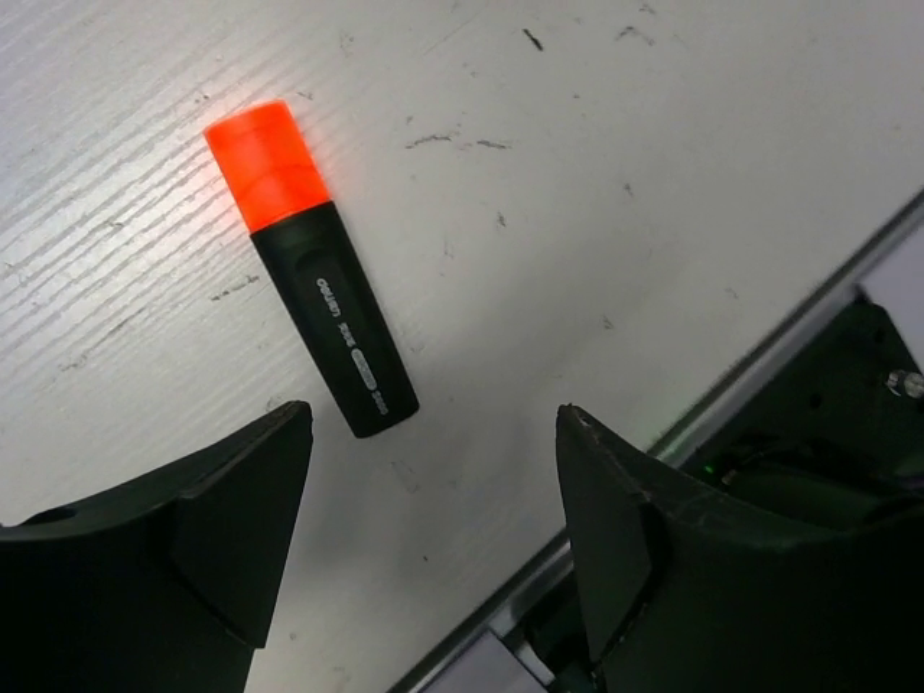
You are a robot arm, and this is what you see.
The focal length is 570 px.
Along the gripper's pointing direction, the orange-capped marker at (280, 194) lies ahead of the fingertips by 58 millimetres.
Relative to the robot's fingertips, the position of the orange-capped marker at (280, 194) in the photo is higher.
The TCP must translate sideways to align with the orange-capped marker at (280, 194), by 45 millimetres left.
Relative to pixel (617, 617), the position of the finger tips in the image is higher.
